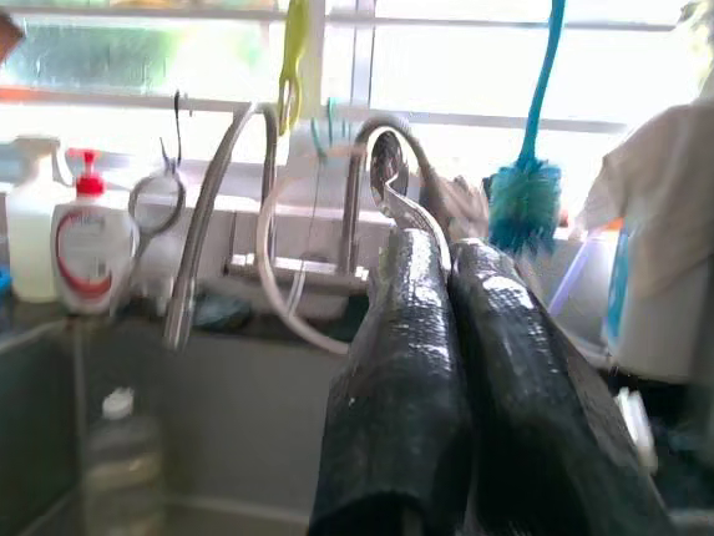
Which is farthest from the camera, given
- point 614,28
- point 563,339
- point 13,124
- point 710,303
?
point 13,124

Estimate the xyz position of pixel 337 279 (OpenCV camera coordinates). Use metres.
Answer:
(-0.022, 0.013, 0.551)

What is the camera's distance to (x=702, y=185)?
1.249 feet

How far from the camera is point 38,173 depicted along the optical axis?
612mm

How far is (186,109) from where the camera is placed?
60.5 centimetres

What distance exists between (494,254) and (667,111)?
0.41 metres

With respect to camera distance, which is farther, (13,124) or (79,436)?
(13,124)

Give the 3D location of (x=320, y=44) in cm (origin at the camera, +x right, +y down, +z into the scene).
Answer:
(-4.1, -25.6, 56.1)

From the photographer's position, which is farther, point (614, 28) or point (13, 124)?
point (13, 124)

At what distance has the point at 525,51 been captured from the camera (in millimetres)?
586

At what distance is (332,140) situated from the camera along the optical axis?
0.56 metres

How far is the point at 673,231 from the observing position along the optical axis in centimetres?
39.2

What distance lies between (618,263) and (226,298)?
0.43 m

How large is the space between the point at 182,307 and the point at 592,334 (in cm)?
41.1

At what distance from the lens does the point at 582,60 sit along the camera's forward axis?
0.55 m

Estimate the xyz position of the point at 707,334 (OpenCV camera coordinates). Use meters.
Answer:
(0.267, 0.051, 0.373)

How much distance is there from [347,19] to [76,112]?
0.41 m

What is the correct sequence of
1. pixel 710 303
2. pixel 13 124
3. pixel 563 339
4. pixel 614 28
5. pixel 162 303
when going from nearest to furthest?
1. pixel 563 339
2. pixel 710 303
3. pixel 614 28
4. pixel 162 303
5. pixel 13 124

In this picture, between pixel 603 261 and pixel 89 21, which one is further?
pixel 89 21

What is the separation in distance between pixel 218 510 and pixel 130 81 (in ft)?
1.86

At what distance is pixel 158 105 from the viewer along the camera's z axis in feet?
2.01

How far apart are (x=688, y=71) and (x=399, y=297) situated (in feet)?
1.74

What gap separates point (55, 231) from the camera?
0.59 meters
